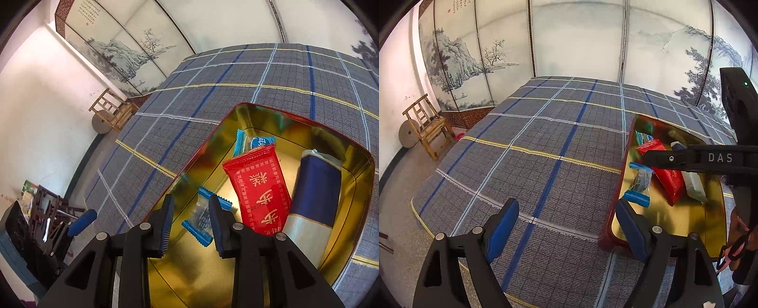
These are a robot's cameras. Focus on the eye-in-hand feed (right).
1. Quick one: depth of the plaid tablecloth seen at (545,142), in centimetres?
26.9 cm
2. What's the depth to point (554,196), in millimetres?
194 mm
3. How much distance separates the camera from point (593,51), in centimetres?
58.1 cm
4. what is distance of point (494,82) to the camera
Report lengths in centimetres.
90.3 cm
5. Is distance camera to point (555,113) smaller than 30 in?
yes
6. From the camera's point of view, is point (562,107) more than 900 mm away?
no
